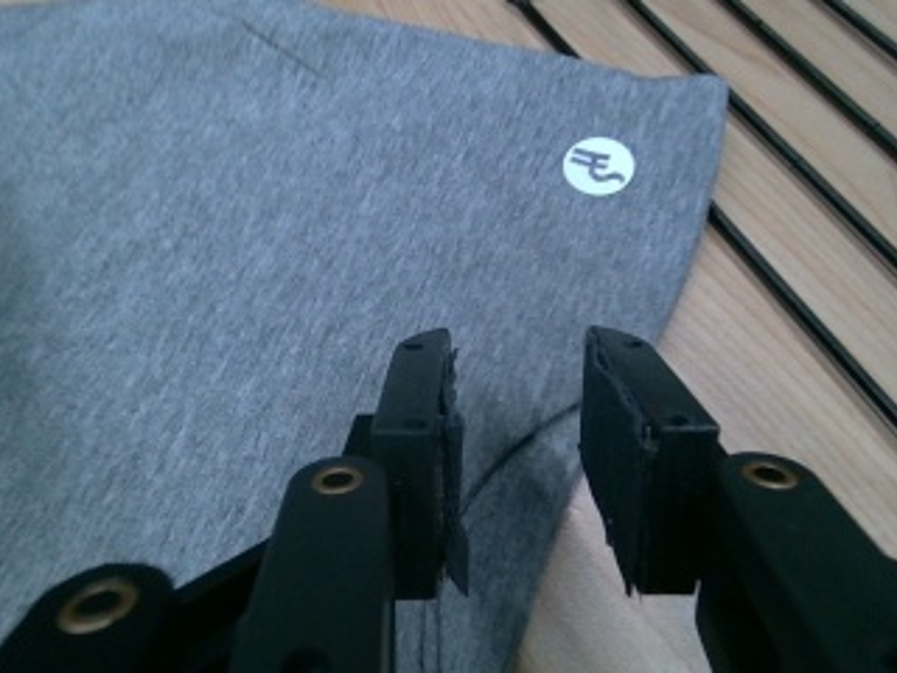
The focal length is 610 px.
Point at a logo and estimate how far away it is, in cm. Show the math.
Position in the image: (598, 166)
Edges: (564, 166), (634, 166)
Size in pixels = 634 - 564 = 70 px
Real size ≈ 1.8 cm
Depth = focal length × real size / size in pixels = 610 × 1.8 / 70 = 15.7 cm
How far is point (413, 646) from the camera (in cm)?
9.2
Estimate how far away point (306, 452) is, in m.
0.105
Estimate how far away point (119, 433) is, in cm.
10.6
